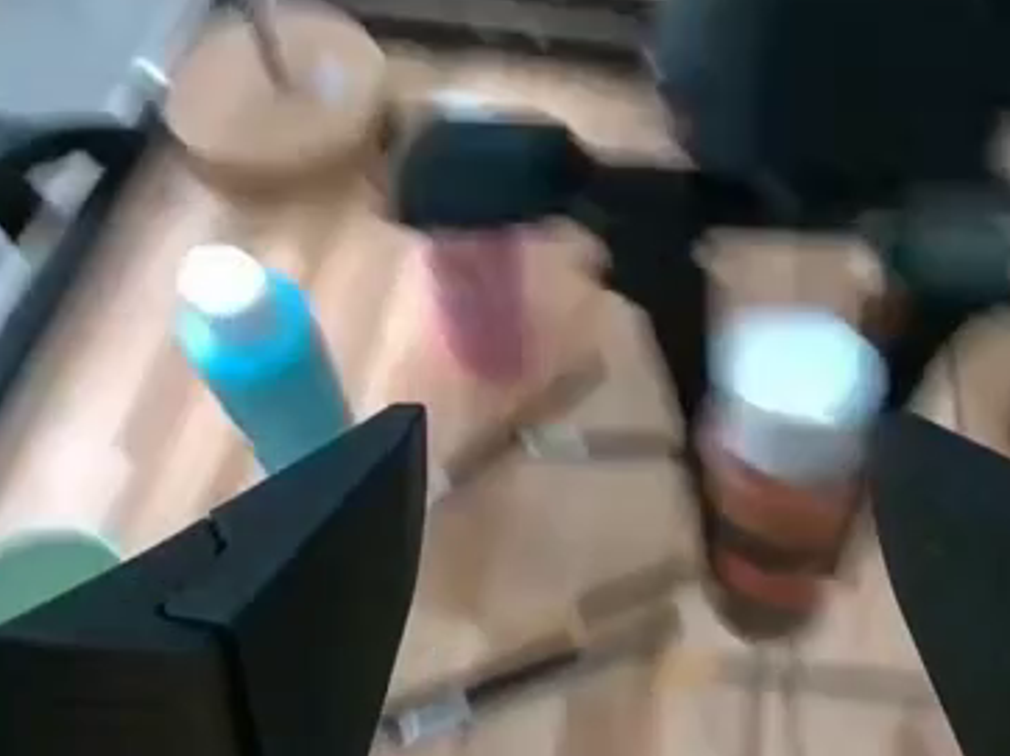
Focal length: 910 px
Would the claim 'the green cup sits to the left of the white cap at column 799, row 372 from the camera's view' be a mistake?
No

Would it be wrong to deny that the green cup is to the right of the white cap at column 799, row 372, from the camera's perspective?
No

